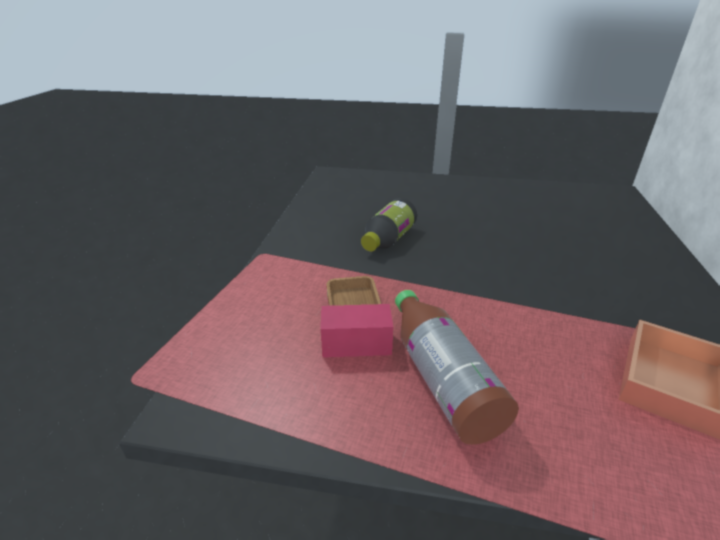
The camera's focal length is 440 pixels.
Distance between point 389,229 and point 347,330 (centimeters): 26.2 centimeters
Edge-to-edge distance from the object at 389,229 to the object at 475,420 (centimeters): 15.4 centimeters
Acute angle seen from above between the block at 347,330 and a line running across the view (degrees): 3°
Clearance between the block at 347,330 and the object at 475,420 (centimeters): 0.9 centimeters
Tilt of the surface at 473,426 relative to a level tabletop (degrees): 90°
